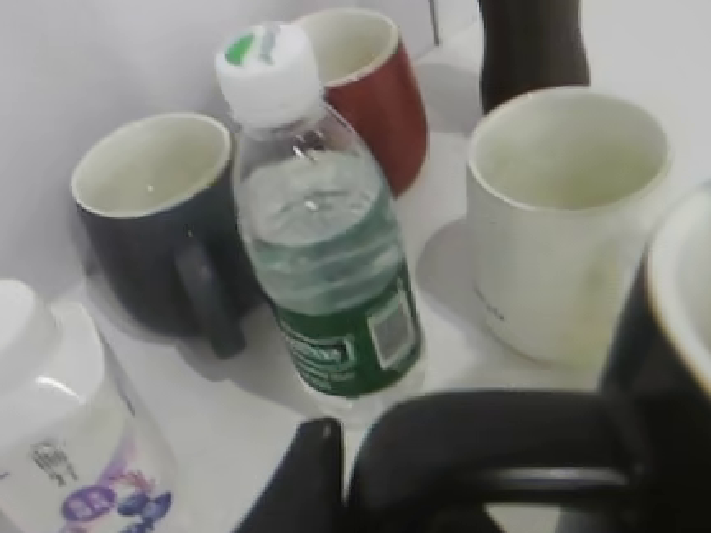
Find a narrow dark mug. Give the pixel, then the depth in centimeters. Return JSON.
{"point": [157, 217], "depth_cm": 35}
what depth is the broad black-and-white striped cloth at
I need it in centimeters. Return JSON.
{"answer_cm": null}
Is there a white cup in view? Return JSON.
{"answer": true}
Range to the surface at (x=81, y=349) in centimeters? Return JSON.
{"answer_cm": 28}
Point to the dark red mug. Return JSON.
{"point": [371, 84]}
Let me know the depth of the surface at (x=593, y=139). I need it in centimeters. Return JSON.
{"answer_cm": 36}
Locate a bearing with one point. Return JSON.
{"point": null}
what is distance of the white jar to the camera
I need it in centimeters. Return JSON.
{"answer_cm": 27}
